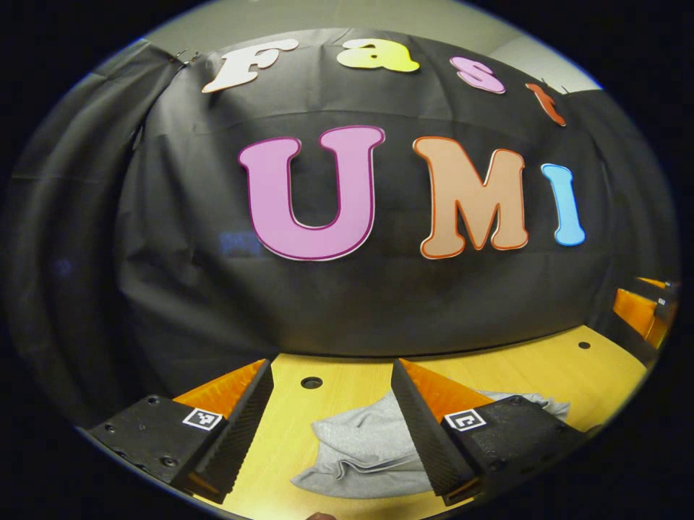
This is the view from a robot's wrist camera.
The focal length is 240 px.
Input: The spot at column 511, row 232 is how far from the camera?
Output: 43.5 cm
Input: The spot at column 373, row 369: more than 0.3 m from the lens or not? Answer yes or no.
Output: yes
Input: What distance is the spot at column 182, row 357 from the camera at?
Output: 44.0 cm
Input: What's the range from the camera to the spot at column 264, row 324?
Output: 50.1 cm
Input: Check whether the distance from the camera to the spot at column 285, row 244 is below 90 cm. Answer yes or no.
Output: yes
